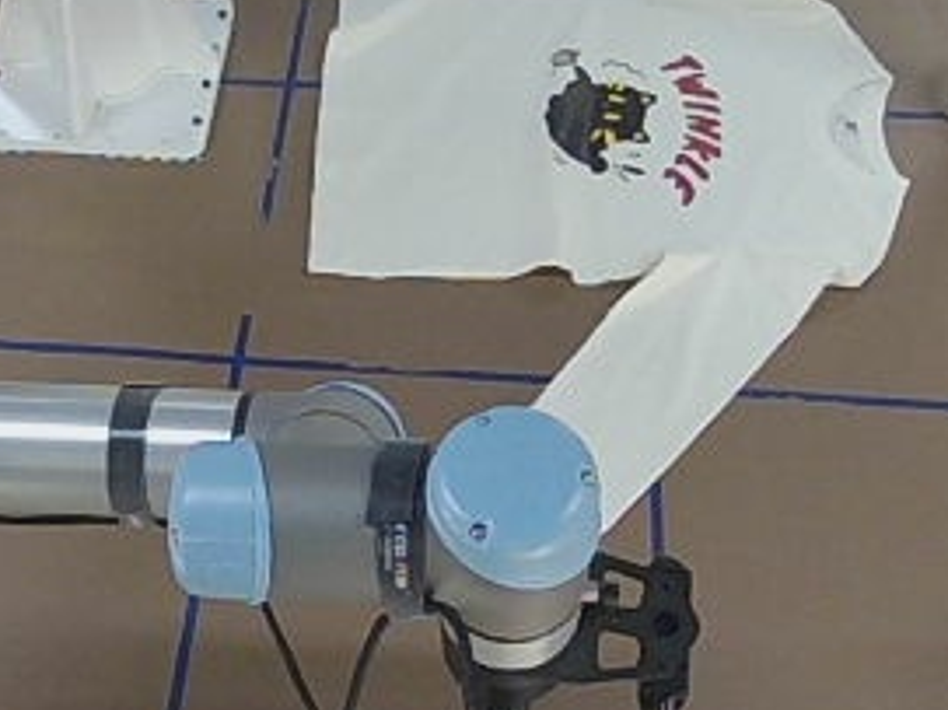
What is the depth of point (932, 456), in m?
1.19
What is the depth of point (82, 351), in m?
1.26
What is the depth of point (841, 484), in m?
1.17
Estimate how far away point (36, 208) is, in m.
1.36
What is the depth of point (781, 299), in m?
1.29
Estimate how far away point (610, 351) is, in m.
1.26
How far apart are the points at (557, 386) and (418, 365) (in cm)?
13.6
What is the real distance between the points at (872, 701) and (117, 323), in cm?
77.2
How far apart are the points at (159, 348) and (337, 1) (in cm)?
55.1
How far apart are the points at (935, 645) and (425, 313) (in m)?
0.56
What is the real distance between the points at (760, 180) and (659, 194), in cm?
11.1
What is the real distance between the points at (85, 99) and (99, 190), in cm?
9.9
